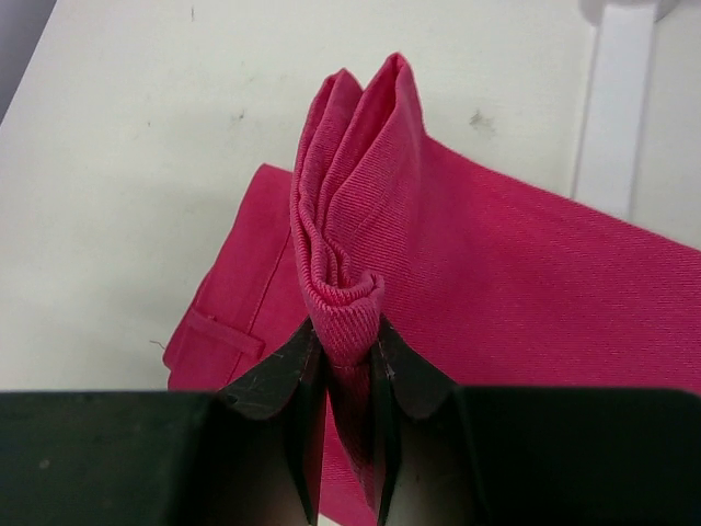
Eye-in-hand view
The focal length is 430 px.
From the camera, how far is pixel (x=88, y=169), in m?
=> The scene depth at pixel (x=88, y=169) is 0.399 m.
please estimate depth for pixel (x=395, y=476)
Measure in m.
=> The camera is separated from pixel (x=395, y=476) by 0.056 m.
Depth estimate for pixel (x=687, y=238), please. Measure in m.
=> From the lens, pixel (x=687, y=238) is about 0.247 m away.
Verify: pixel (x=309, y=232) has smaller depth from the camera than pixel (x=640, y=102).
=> yes
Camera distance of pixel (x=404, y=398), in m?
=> The camera is separated from pixel (x=404, y=398) by 0.074 m.
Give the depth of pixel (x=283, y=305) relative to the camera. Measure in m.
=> The depth of pixel (x=283, y=305) is 0.278 m.
